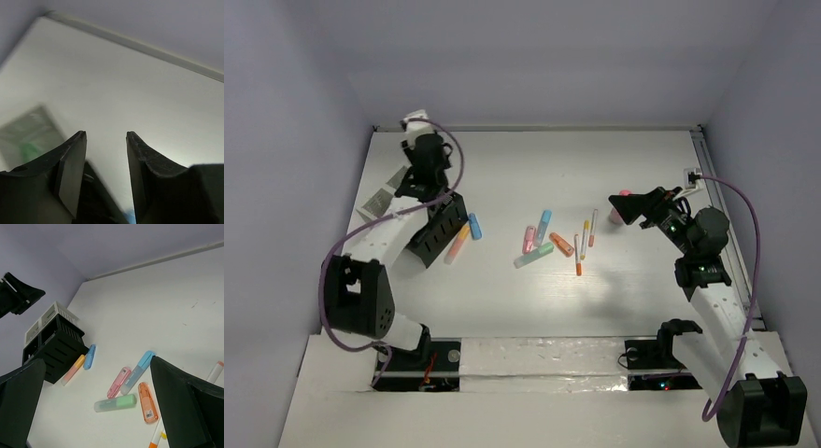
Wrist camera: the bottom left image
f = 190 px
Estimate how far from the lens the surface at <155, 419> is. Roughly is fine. Close to 14 inches.
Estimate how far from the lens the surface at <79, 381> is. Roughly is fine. Close to 22 inches.
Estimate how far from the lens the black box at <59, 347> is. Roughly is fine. Close to 22 inches.
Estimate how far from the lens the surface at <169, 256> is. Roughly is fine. Close to 25 inches.
